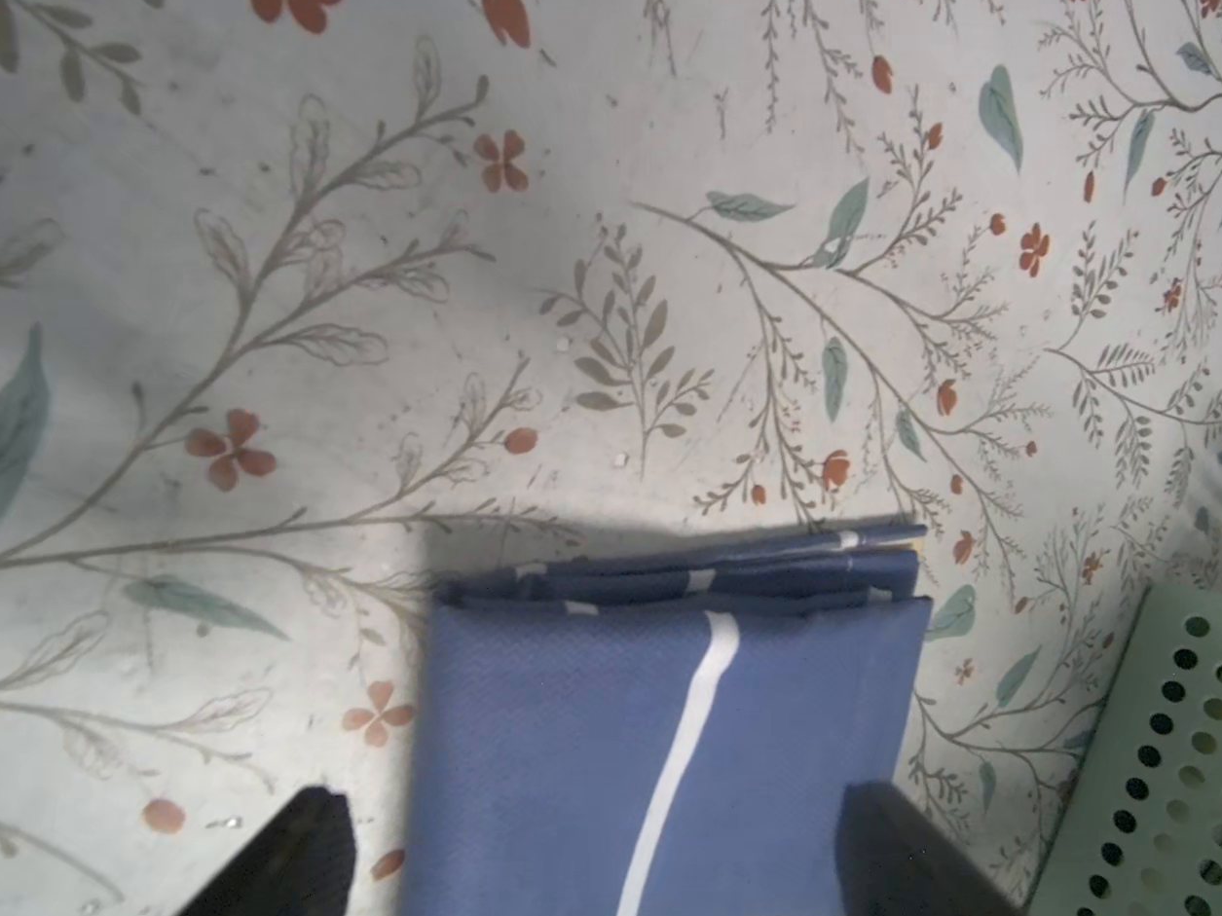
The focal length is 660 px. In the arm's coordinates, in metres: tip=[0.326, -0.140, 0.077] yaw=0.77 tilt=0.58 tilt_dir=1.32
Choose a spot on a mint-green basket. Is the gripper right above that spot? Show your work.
Mint-green basket: pixel (1214, 810)
Going straight down, the gripper lands at: (485, 681)
Gap right in the image: about 0.299 m
Gap up in the image: about -0.118 m
Image right, in the arm's axes = (cos(yaw), sin(yaw)) = (cos(0.77), sin(0.77)) = (0.718, 0.696)
Image up, in the arm's axes = (-sin(yaw), cos(yaw)) = (-0.696, 0.718)
Move = gap right * image right + gap up * image up = 0.299 * (0.718, 0.696) + (-0.118) * (-0.696, 0.718) = (0.297, 0.123) m
Goal = tip + move = (0.326, -0.140) + (0.297, 0.123) = (0.623, -0.017) m
Distance to move = sqrt(0.297^2 + 0.123^2) = 0.321 m
Lined up (within 0.02 m)? 0.321 >= 0.02, so no
